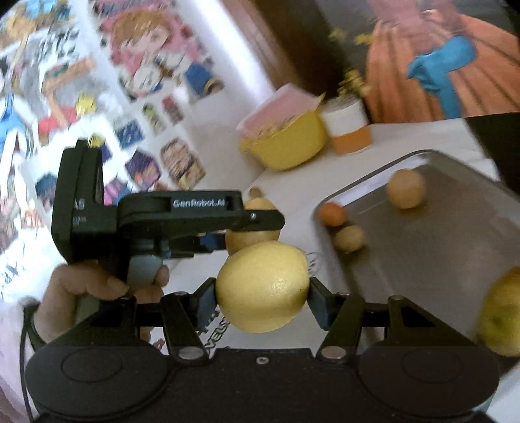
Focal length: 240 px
sensor-to-shiny metal tray distance	0.17 meters
the round yellow fruit at 262,284 width across	0.05 meters
camera depth of the yellow bowl	0.45 meters
